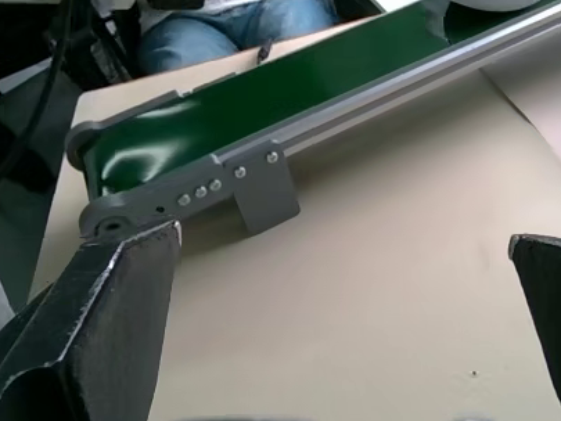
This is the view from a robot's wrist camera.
Depth difference? the spot at pixel (234, 227) vs. the spot at pixel (150, 189).
55 mm.
Between the spot at pixel (459, 119) and the spot at pixel (251, 251), which is further from where the shot was taken?
The spot at pixel (459, 119).
the camera and the spot at pixel (486, 53) less than 200 mm apart? Yes or no?
No.
How do the spot at pixel (229, 237) and the spot at pixel (520, 100) compare, which is closer to the camera?
The spot at pixel (229, 237).
For the log: distance between the spot at pixel (459, 119) and the spot at pixel (486, 53)?
53 mm.
